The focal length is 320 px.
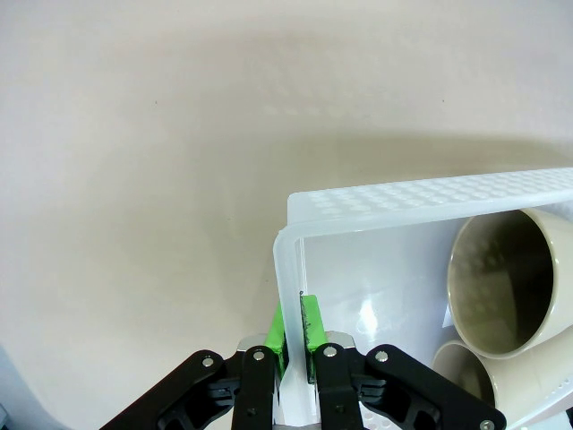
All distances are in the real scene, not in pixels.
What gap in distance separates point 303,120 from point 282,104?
16 millimetres

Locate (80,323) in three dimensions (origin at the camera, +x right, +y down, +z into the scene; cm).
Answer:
(-20.5, 10.4, 26.7)

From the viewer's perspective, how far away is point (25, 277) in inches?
9.91

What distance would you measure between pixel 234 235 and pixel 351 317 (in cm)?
10.3

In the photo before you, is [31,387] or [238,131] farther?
[31,387]

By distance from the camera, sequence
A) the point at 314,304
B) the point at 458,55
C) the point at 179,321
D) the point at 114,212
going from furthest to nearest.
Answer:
the point at 179,321
the point at 114,212
the point at 458,55
the point at 314,304

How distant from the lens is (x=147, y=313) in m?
0.254

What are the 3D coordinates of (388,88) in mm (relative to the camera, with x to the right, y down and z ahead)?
(62, -80, 180)

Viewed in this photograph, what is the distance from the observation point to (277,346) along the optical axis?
0.346ft

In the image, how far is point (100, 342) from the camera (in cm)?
27.3

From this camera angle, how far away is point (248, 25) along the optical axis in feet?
0.558

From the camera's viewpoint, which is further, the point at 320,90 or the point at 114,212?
the point at 114,212

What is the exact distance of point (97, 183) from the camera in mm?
212

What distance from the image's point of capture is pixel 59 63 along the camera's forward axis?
0.584 feet

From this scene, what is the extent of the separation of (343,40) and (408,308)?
18.6 centimetres

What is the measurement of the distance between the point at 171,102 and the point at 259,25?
7.3 cm

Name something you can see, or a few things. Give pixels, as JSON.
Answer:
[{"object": "basket wall", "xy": [430, 192]}]

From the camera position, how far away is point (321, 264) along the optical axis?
211 mm
